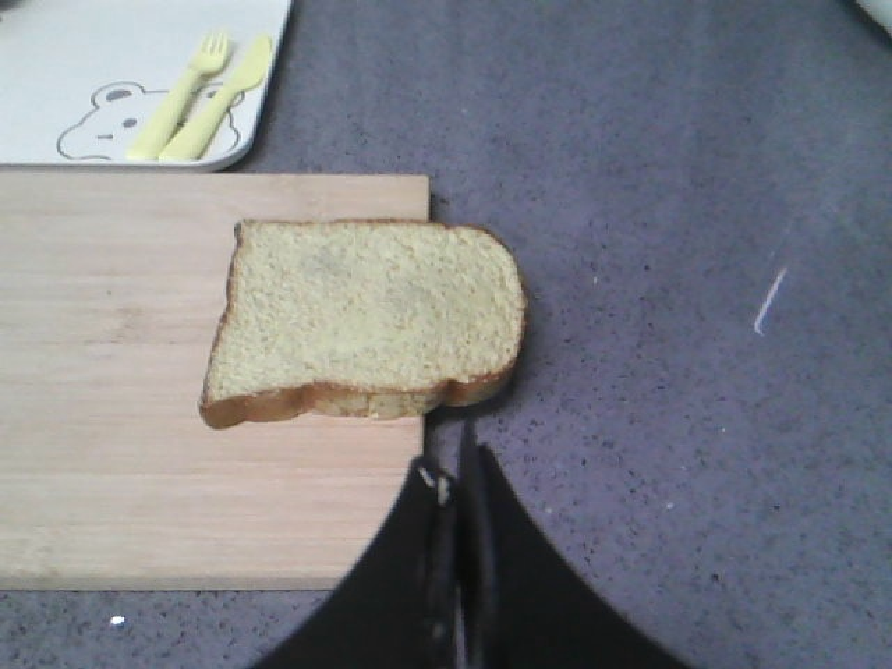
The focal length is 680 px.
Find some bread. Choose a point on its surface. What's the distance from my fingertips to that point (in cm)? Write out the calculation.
Where the fingertips would meet: at (459, 506), depth ≈ 11.7 cm
Bread: at (382, 319), depth ≈ 31.6 cm
Ahead = object depth - fingertip depth = 31.6 - 11.7 = 19.9 cm
Right of the fingertips ≈ -3.0 cm
Down from the fingertips ≈ -3.1 cm
Straight-line distance = √(ahead² + right² + down²) = √(19.9² + (-3.0)² + (-3.1)²) = 20.4 cm
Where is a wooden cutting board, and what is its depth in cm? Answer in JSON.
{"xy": [126, 495], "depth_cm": 27.6}
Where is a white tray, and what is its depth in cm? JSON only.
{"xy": [88, 66], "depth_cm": 50.7}
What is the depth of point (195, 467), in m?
0.285
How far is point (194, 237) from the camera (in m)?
0.374
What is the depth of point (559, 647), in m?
0.063
